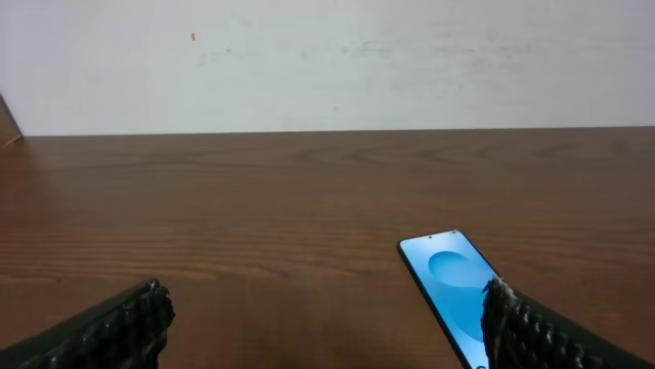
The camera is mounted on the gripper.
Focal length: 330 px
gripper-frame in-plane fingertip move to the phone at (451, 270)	right 114 mm, down 137 mm
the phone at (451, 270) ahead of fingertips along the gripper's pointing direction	174 mm
